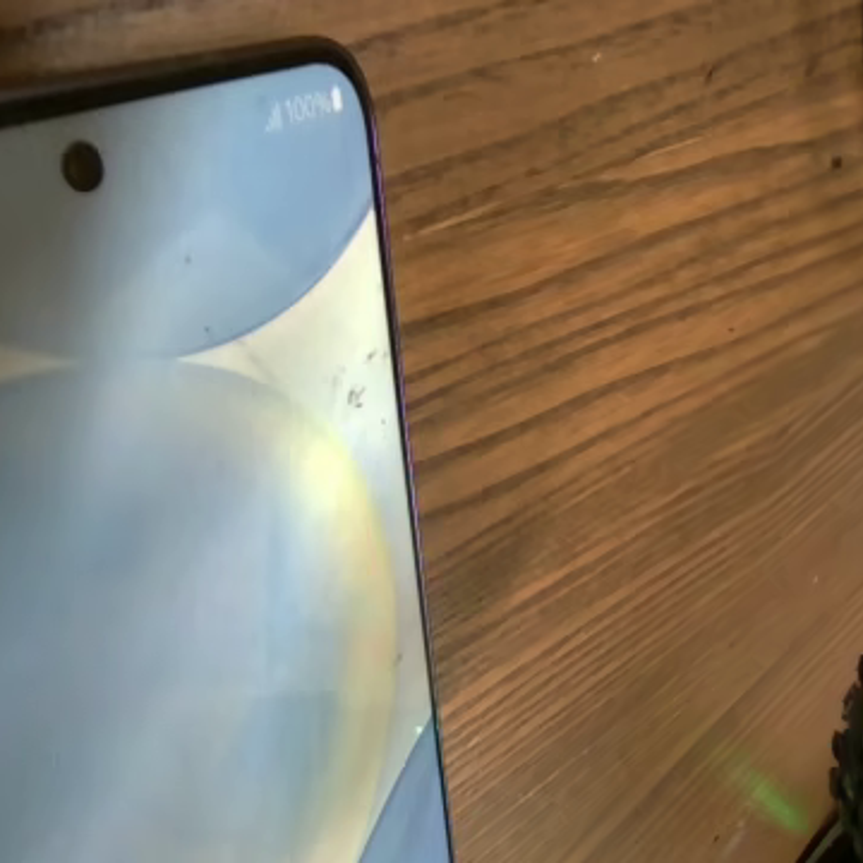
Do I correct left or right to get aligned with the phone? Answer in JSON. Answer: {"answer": "left"}
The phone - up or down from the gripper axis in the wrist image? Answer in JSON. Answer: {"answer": "up"}
